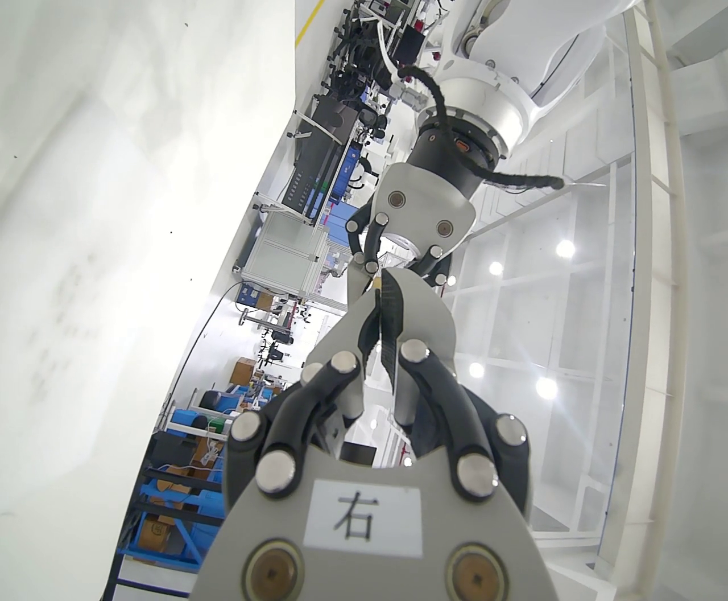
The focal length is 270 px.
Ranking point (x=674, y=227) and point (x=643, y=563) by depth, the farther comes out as point (x=674, y=227).
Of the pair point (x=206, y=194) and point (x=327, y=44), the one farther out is point (x=327, y=44).
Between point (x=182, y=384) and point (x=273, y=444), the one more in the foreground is point (x=273, y=444).
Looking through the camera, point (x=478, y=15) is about 0.16 m away.
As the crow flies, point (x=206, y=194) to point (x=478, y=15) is 0.34 m.
